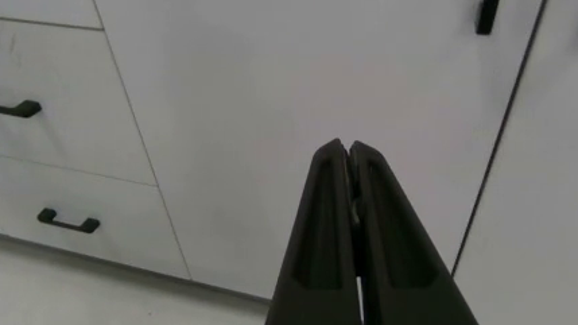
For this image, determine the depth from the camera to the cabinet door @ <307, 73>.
39.3 cm.
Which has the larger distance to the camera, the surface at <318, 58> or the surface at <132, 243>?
The surface at <132, 243>.
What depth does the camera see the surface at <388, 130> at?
40.0 cm.
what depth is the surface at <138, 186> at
59.9 cm.
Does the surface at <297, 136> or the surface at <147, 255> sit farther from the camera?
The surface at <147, 255>.
